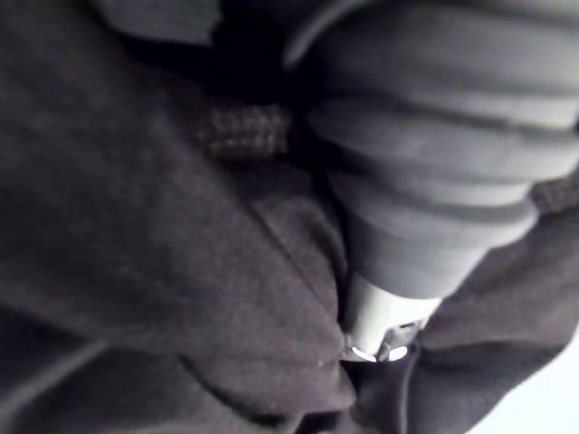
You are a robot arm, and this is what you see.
In this photo, does the point at 431,45 lie less than 12 cm from the point the shot was taken from? (Y/N)

Y.

Can you estimate how far the point at 261,252 is from the point at 252,218 in cm? Tell me briefly.

About 1 cm apart.

Guess how far the point at 113,227 is from the lens. Give it in cm. Tell me briefly.

Looks like 5 cm.

Q: distance between the point at 249,307 and the point at 431,45 in cm? Tell me briefly.

Around 8 cm.

From where this photo was taken, how far away is the point at 252,218 in cm? Tell me briefly.

Maybe 7 cm.

What distance separates the point at 249,307 from the camera in cm? Tell me briefly.

It's about 6 cm away.

What depth would a depth sensor at the camera report for the point at 261,252 in cm? Tell me briefly.

It's about 7 cm away.

